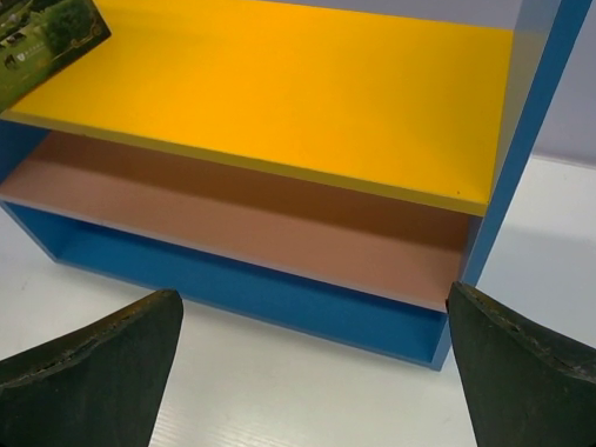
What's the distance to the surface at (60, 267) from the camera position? 61.2cm
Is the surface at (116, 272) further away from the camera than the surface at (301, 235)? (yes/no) yes
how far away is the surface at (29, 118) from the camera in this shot 37.7cm
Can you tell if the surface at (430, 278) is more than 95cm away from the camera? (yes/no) no
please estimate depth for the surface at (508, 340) 9.4cm
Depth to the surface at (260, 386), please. 49.3cm
